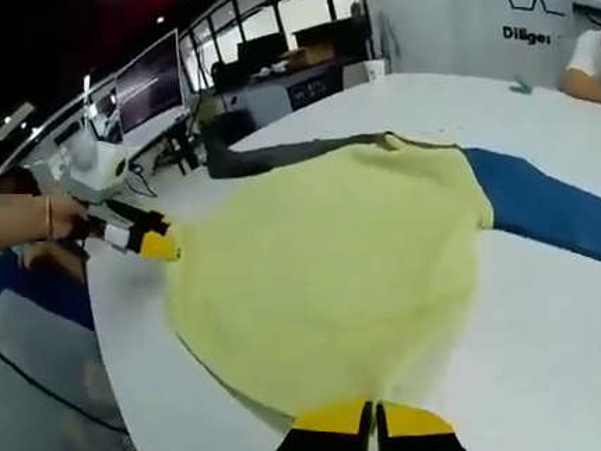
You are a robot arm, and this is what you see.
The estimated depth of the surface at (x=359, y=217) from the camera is 30.7 cm.
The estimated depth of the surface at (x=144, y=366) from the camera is 24.7 cm.
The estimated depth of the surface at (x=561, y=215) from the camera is 22.2 cm.
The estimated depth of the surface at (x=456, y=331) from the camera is 17.6 cm.
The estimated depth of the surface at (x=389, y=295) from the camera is 21.6 cm.
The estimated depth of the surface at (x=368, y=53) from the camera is 232.2 cm.
